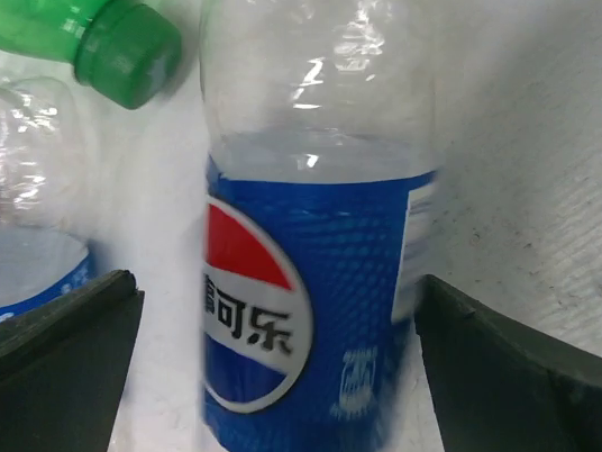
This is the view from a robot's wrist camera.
**Question:** After rotating the picture half a turn, is the green bottle at (33, 2) on the left or right of the Pepsi bottle at (318, 53)?
**Answer:** right

**Question:** Which direction, left or right as seen by the camera, moves the Pepsi bottle at (318, 53) horizontally farther from the green bottle at (33, 2)?
**Answer:** right

